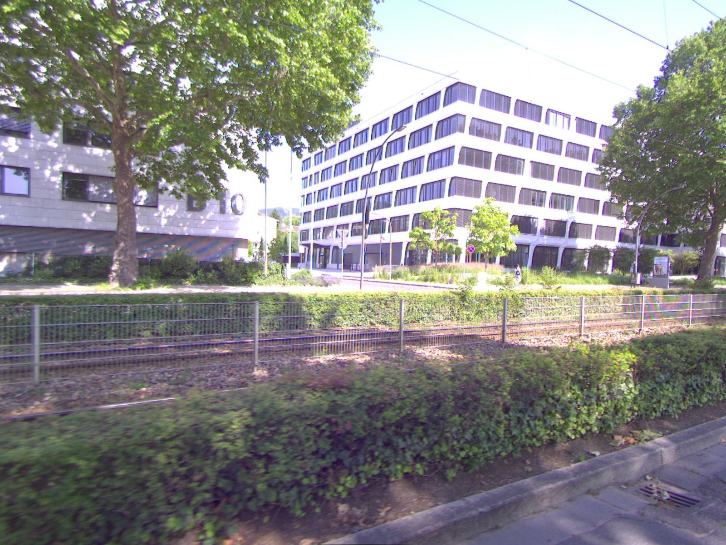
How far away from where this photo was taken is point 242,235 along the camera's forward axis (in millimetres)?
33116

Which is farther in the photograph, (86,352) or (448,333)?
(448,333)

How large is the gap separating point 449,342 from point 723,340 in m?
4.08

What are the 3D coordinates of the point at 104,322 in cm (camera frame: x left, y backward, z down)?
(471, -816, 88)

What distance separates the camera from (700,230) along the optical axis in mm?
45043

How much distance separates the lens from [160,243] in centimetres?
3040

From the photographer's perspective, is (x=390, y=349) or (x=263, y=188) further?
(x=263, y=188)

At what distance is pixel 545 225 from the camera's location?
6022 cm

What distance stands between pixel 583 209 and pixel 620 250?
1761 centimetres

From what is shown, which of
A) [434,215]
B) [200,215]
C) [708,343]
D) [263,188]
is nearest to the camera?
[708,343]

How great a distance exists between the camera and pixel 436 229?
149ft

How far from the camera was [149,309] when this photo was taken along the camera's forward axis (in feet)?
28.0

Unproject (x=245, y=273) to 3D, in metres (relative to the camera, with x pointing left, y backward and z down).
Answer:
(6.69, -25.49, 0.03)

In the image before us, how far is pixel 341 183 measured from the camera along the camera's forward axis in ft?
252

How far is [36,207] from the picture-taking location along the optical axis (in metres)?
26.5

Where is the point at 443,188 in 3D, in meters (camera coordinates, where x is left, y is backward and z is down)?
(-9.65, -53.14, -9.53)

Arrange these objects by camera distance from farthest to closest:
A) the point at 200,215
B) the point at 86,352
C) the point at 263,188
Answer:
the point at 200,215, the point at 263,188, the point at 86,352

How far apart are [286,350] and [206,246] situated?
26.9 meters

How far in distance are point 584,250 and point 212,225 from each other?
39222mm

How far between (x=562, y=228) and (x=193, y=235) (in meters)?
50.2

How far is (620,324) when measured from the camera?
11239 mm

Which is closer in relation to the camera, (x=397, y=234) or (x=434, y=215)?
(x=434, y=215)

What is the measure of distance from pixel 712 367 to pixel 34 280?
932 inches
